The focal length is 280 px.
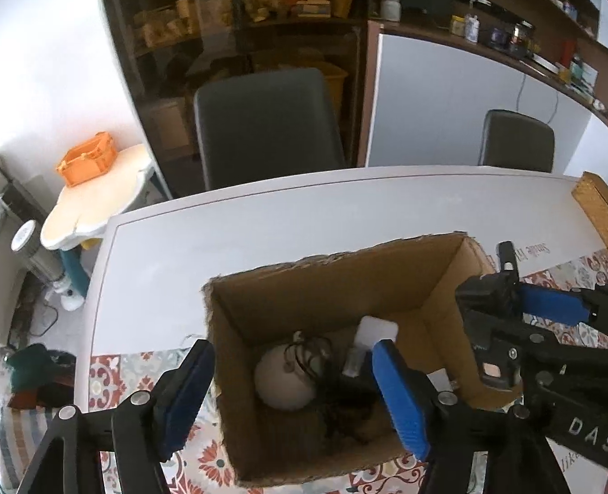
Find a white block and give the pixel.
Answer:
(375,333)

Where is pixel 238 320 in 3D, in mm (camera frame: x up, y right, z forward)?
(-67, -60, 242)

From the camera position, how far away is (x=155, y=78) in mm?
760

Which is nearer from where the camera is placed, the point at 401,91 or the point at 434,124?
the point at 401,91

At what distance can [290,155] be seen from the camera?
759mm

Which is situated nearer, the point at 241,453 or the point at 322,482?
the point at 241,453

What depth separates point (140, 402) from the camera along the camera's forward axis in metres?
0.064

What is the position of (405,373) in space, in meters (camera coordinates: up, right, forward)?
(-0.045, 0.038, 0.088)

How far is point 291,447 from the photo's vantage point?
23.2cm

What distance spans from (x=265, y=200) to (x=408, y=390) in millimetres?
425

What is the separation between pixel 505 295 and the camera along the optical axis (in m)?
0.115

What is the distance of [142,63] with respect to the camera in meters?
0.678

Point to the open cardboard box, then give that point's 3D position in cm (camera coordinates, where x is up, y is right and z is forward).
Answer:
(341, 282), at (-3.0, 3.2, 23.1)

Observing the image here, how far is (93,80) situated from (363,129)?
49.70 inches

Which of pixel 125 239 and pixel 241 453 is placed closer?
pixel 241 453

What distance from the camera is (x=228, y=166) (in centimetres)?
72.9

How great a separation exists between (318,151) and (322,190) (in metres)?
0.342

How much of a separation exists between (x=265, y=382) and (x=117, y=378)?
21.8cm

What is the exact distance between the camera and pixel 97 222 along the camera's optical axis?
0.823 metres
